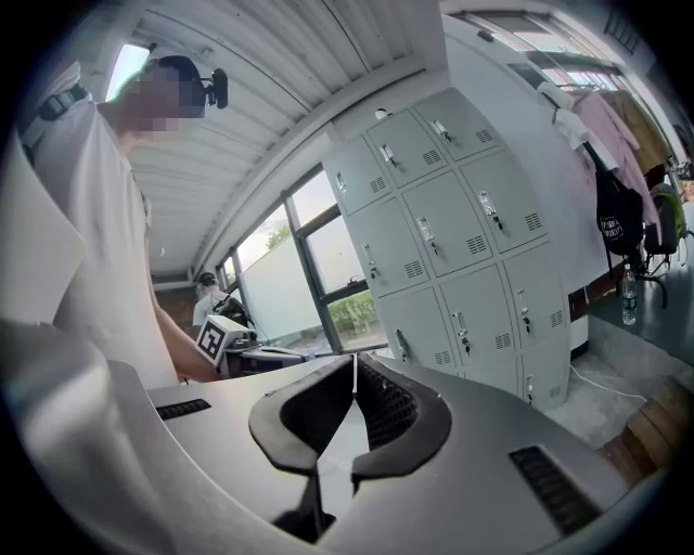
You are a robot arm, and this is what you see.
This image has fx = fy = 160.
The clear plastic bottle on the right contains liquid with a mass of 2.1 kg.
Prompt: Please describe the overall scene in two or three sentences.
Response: The photograph shows an indoor space with a ridged white ceiling and large windows, seen through a wide-angle lens with a dark gripper in the foreground. A person in a light-coloured top stands on the left, and another person is visible in the background. Grey metal storage units stand near the centre, while clothes hang on the right.

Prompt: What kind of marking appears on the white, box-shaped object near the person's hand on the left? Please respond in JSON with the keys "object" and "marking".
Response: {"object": "white box-shaped object", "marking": "black and white square pattern"}

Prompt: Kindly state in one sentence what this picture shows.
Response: The picture shows a wide-angle view from a gripper-mounted camera of a room with people, metal storage compartments, windows and hanging clothes.

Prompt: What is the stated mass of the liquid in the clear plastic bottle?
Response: 2.1 kg

Prompt: Tell me the distance between the camera and the point at (415,340). In centimetres, please. Digits only.
Response: 71.7

Prompt: If you measured from the camera, would the point at (296,220) or the point at (414,351) be closer?
Response: point at (414,351)

Prompt: Which is farther from the spot the photo was taken from, the point at (207,222) or the lockers seen at (466,261)?
Response: point at (207,222)

Prompt: How far back from the lens is the point at (271,411), in centimetres? Digits only.
Response: 5.1

